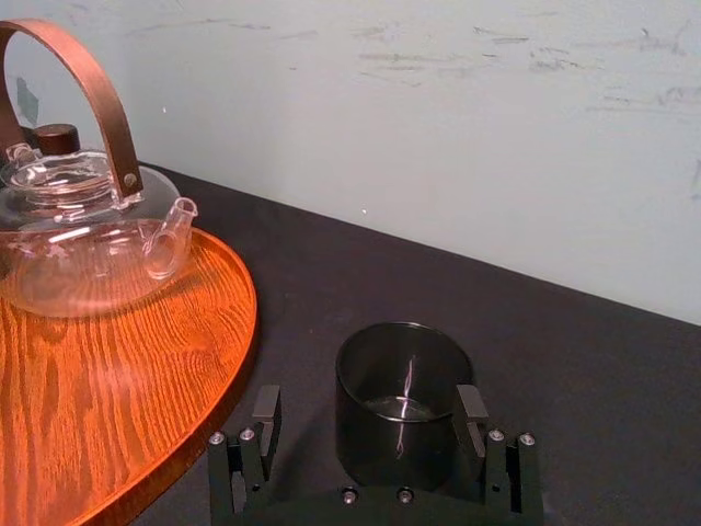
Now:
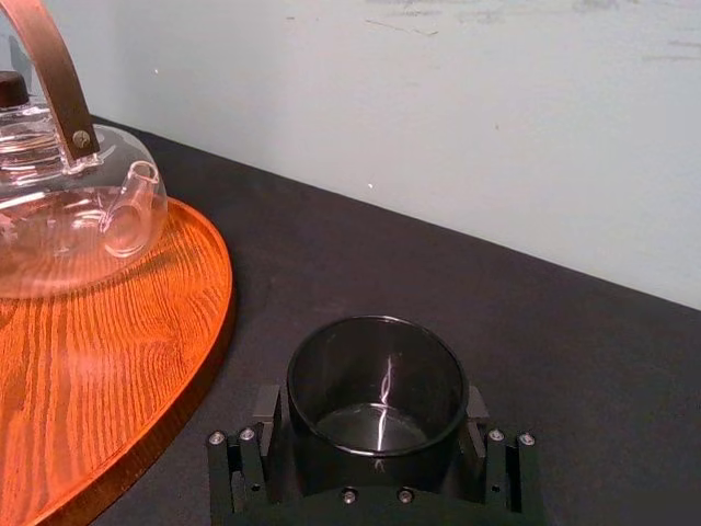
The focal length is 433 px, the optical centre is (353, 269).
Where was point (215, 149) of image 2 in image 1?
[220, 180]
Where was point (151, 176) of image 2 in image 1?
[191, 210]
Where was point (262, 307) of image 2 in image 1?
[281, 318]
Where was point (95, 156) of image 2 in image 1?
[139, 193]
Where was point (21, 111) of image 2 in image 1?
[73, 158]
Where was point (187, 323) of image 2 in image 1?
[220, 334]
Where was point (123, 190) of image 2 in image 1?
[165, 222]
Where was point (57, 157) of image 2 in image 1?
[103, 195]
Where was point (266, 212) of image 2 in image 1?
[274, 236]
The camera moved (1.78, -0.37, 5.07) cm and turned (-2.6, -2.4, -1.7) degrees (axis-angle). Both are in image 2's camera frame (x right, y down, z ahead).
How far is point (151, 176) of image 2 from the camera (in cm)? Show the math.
Same point in image 1: (191, 210)
Lens distortion: small
With the camera's turn undone = (191, 210) rotated by (2.6, 2.4, 1.7) degrees = (212, 186)
Shift in x = 212 - 151 = 61 px
Pixels from centre = 212 - 353 = -141 px
Depth = (focal length * move right - pixels from centre * move ahead) / shift = (433 * 1.78 - (-141) * 5.07) / 61 = (770.74 - (-714.87)) / 61 = 1485.61 / 61 = 24.4 cm
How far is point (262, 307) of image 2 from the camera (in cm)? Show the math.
Same point in image 1: (281, 318)
Lens distortion: small
With the camera's turn undone = (281, 318) rotated by (2.6, 2.4, 1.7) degrees = (299, 296)
Shift in x = 299 - 262 = 37 px
Pixels from centre = 299 - 353 = -54 px
Depth = (focal length * move right - pixels from centre * move ahead) / shift = (433 * 1.78 - (-54) * 5.07) / 37 = (770.74 - (-273.78)) / 37 = 1044.52 / 37 = 28.2 cm
